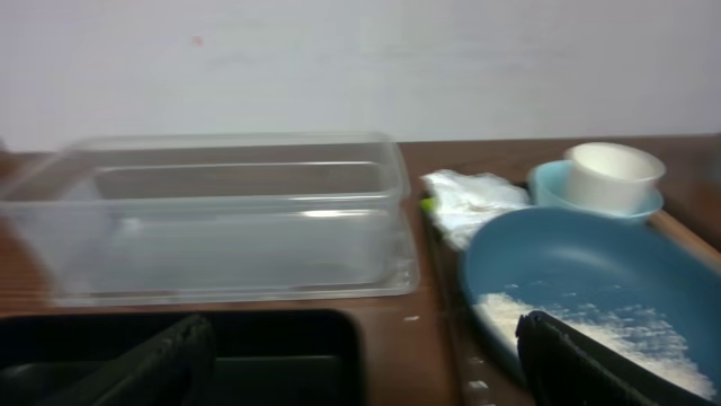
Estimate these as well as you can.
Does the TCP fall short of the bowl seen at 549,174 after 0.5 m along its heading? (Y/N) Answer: N
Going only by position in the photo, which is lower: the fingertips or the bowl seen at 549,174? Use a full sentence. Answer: The fingertips are lower in the photo.
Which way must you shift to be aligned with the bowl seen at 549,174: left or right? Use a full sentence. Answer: Relative to the end effector, the bowl seen at 549,174 falls on the right.
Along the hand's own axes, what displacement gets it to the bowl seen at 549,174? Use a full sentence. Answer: Using the gripper's own axes, the move from the fingertips to the bowl seen at 549,174 is 0.210 m right, 0.080 m down and 0.316 m forward.
